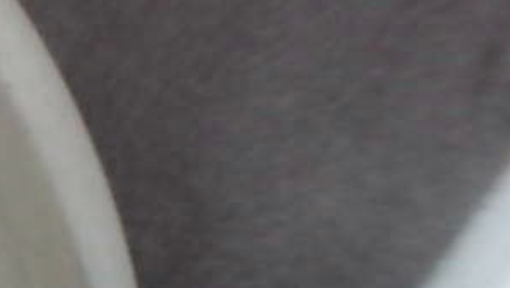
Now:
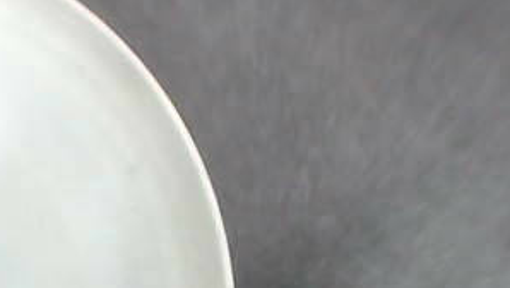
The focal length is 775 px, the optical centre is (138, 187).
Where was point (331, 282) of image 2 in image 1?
[302, 161]
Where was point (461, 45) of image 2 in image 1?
out of view
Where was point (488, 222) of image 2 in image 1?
[449, 73]
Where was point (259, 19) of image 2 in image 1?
out of view
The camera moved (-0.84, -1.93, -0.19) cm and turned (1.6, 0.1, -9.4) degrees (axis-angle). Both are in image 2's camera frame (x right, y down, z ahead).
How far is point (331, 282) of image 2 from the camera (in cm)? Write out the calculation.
Match in image 1: (302, 161)
Lens distortion: small
Without the rotation = (302, 161) rotated by (-1.6, -0.1, 9.4) degrees = (301, 210)
Shift in y = 210 - 282 = -72 px
Pixels from centre = 210 - 187 = 23 px
Depth = (focal length × move down - pixels from centre × move ahead) / shift = (775 × (-1.93) - 23 × (-0.19)) / (-72) = (-1495.75 - (-4.37)) / (-72) = -1491.38 / (-72) = 20.7 cm
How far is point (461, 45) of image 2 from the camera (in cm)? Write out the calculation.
Match in image 1: out of view, so can't triangulate
Depth ≈ 20.8 cm
